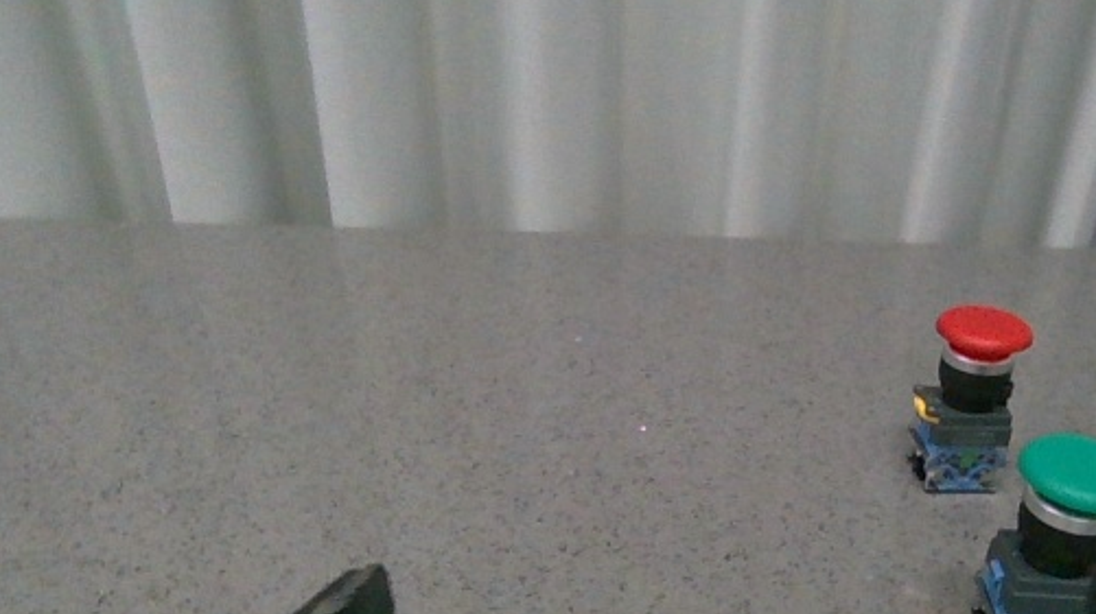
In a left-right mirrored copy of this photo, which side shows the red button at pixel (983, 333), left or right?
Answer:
left
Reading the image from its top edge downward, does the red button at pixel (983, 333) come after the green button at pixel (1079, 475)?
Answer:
no
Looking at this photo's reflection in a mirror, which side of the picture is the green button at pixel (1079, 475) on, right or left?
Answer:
left
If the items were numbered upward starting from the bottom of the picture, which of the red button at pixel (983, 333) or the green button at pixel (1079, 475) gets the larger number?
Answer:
the red button
